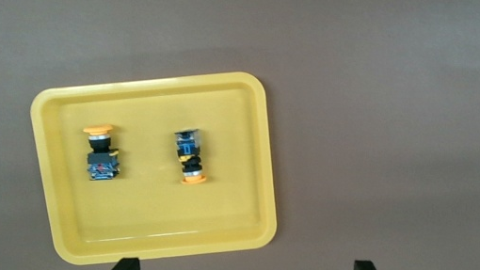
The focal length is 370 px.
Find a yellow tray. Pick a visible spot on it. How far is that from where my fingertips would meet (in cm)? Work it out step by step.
Where the fingertips would meet: at (251, 269), depth ~ 16.4 cm
Yellow tray: at (142, 214), depth ~ 56.7 cm
Forward = object depth - fingertip depth = 56.7 - 16.4 = 40.3 cm
Right of the fingertips ~ -19.6 cm
Down from the fingertips ~ 6.2 cm
Straight-line distance = sqrt(forward**2 + right**2 + down**2) = sqrt(40.3**2 + (-19.6)**2 + 6.2**2) = 45.2 cm
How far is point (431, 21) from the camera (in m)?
0.55
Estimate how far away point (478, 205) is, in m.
0.58
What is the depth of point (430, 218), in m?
0.58
